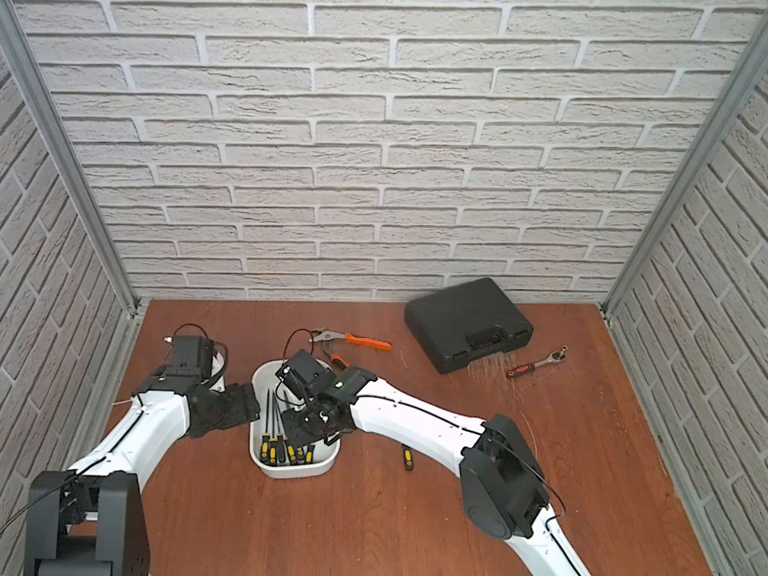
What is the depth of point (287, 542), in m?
0.88
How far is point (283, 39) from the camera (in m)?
0.82
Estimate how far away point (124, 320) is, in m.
1.26
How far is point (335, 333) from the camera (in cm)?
116.1
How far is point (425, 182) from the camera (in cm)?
102.4
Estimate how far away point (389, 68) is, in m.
0.85
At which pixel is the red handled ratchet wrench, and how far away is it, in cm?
(560, 354), 111.3 cm
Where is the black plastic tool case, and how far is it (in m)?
(456, 327), 1.132 m
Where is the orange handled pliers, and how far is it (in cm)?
(326, 334), 116.1 cm
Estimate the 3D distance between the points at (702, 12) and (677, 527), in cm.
85.2
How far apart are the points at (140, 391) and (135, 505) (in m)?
0.21
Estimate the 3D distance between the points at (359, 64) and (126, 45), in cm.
38.4
